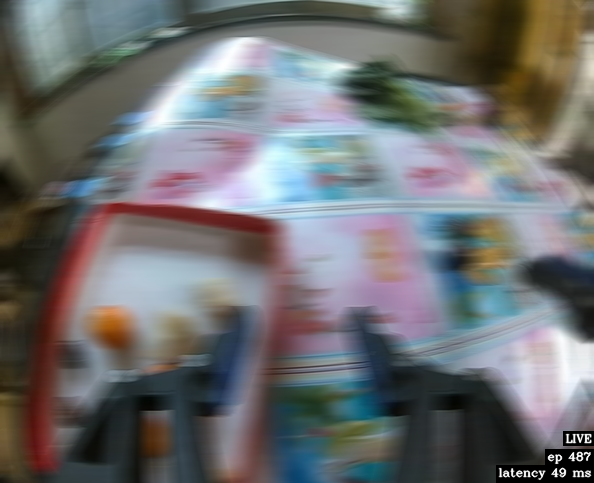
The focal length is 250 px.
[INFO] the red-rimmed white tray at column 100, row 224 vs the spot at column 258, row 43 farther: spot at column 258, row 43
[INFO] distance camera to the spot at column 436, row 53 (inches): 37
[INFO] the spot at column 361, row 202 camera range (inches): 10
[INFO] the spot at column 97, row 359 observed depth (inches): 6
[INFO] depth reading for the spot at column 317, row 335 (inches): 7
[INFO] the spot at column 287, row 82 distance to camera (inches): 15
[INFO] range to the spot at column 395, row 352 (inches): 3
